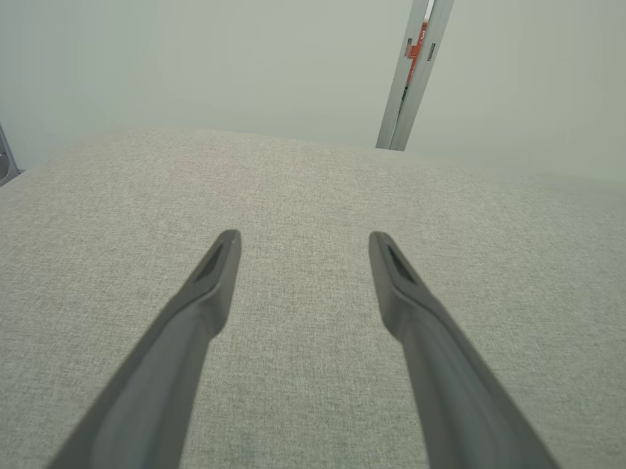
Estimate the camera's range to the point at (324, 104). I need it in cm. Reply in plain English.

The point at (324, 104) is at a depth of 73.4 cm.

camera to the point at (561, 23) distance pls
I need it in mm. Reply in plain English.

In camera coordinates, the point at (561, 23) has a depth of 640 mm.

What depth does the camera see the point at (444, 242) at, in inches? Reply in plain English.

In this image, the depth of the point at (444, 242) is roughly 11.6 in.

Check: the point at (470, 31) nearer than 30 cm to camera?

no

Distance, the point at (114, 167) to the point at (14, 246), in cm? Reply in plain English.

The point at (14, 246) lies at a distance from the point at (114, 167) of about 13.8 cm.

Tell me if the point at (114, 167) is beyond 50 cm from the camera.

no

